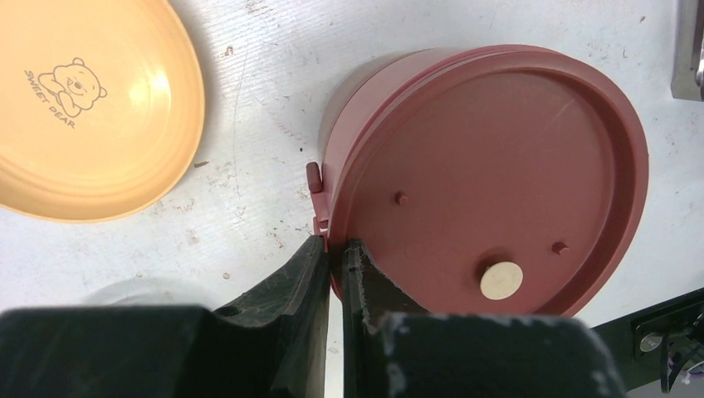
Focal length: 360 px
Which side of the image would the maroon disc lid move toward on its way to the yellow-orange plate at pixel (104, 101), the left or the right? Left.
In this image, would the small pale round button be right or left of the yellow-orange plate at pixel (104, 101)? Right.
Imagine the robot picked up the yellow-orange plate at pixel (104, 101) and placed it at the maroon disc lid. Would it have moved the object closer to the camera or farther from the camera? Closer.
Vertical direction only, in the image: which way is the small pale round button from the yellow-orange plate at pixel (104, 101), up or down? Down.
